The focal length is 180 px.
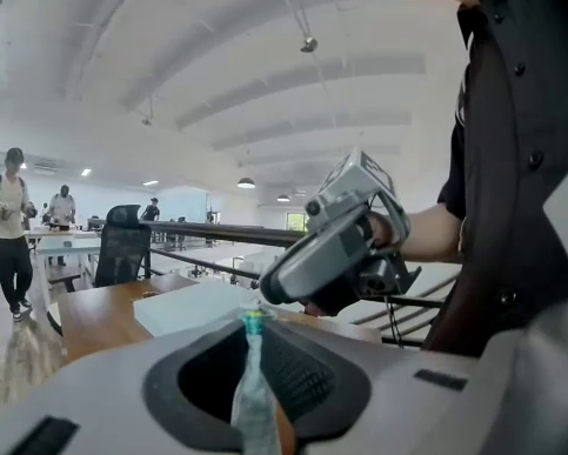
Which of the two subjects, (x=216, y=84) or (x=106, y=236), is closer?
(x=106, y=236)

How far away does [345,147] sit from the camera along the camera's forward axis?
184.73 inches

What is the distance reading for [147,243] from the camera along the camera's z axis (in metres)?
0.92

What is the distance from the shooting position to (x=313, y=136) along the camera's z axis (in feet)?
14.45

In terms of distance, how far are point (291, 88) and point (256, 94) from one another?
0.69m

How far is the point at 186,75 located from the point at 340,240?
3.81 m

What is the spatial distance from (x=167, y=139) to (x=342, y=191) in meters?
5.00

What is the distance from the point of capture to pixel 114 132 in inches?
94.12

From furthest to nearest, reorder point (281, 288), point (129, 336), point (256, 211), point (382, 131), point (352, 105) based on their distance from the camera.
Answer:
1. point (256, 211)
2. point (382, 131)
3. point (352, 105)
4. point (129, 336)
5. point (281, 288)

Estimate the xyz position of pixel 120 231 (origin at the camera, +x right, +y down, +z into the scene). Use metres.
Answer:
(-1.135, 0.017, 0.918)

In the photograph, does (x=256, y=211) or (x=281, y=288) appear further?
(x=256, y=211)

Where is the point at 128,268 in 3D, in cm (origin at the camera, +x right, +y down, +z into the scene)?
(-100.3, 27.1, 86.4)

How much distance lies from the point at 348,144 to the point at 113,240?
5217mm

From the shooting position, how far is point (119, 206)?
3.063 feet

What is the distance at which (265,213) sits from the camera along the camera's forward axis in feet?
20.76

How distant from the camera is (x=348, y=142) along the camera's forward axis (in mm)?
4459

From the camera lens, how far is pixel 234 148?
4.92 m

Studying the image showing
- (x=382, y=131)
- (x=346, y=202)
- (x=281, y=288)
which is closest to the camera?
(x=281, y=288)

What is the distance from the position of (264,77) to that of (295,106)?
100.6 cm

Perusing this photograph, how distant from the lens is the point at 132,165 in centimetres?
290.3

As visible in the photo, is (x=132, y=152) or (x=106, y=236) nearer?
(x=106, y=236)

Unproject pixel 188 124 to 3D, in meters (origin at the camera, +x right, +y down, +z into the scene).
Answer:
(-2.260, -2.625, 3.620)

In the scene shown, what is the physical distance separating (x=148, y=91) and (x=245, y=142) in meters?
2.77
